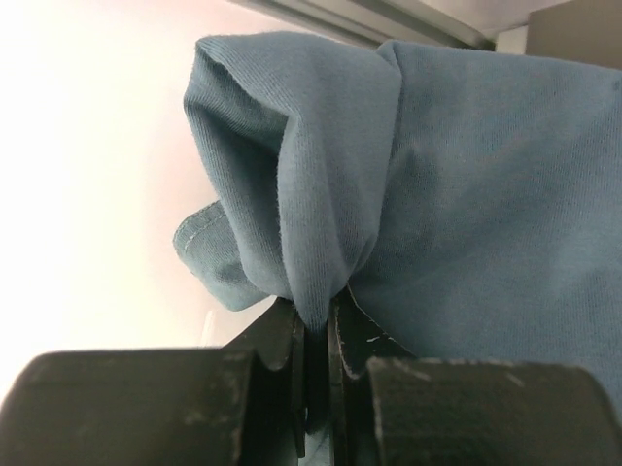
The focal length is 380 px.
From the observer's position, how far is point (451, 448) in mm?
29

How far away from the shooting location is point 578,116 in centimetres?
16.7

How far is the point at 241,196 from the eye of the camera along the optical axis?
10.2cm

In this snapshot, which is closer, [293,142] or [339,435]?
[339,435]

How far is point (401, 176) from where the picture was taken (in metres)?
0.157

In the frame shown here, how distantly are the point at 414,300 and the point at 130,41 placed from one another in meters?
0.169

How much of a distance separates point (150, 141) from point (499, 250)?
168 mm

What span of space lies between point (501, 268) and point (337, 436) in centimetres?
11.8

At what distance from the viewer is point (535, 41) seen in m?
0.241

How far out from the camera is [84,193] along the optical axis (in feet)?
0.558

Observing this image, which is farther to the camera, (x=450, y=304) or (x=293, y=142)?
(x=450, y=304)

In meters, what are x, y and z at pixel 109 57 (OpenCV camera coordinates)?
(-0.092, -0.078, 0.167)

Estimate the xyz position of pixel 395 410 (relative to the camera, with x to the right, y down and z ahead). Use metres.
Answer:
(0.007, 0.015, 0.031)

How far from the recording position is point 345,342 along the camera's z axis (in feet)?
0.268

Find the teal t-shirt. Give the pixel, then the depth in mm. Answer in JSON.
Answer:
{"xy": [467, 193], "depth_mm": 158}

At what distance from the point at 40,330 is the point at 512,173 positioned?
22.0 centimetres

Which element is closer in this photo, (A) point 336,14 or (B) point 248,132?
(B) point 248,132

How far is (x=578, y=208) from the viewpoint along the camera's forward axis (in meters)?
0.158
